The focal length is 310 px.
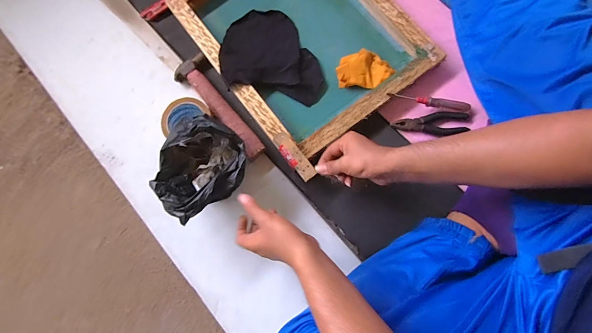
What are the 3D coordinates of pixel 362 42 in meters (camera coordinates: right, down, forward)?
(0.140, -0.264, 0.655)

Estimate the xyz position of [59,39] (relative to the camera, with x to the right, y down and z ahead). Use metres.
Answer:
(-0.531, -0.284, 0.675)

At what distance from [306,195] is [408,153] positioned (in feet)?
0.73

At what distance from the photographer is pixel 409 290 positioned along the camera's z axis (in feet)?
1.60

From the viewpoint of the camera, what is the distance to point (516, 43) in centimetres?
52.2

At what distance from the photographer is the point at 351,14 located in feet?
2.19

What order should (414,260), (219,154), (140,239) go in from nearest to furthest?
(414,260)
(219,154)
(140,239)

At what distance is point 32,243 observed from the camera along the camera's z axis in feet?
2.05

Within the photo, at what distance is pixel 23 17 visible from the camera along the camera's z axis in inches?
26.76

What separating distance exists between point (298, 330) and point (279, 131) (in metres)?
0.34

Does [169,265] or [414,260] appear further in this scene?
[169,265]

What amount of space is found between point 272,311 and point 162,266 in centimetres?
23.7

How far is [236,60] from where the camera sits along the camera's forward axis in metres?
0.64

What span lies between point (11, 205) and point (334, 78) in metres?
0.73

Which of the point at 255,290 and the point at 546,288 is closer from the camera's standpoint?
the point at 546,288

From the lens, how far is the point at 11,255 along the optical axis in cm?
61.9

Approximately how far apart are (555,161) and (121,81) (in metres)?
0.77

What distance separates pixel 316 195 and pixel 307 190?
0.066 feet

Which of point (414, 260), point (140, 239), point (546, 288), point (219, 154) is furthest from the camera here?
point (140, 239)

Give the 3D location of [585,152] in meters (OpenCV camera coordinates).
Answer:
(0.316, -0.015, 0.347)

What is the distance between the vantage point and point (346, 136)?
51.9 centimetres

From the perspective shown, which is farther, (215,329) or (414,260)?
(215,329)

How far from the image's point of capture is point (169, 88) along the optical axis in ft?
2.18
